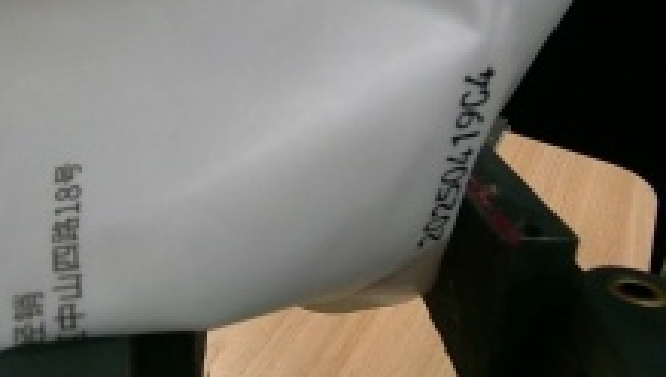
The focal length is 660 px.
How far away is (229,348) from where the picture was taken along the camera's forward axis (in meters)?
0.235

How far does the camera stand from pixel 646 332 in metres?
0.070

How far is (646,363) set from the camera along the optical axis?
0.066m

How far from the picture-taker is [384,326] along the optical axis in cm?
25.6

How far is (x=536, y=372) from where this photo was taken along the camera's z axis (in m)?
0.082

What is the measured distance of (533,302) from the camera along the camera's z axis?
0.253ft

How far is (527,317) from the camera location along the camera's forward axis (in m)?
0.078

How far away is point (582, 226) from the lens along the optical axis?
0.327m

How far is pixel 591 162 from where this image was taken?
0.379 metres
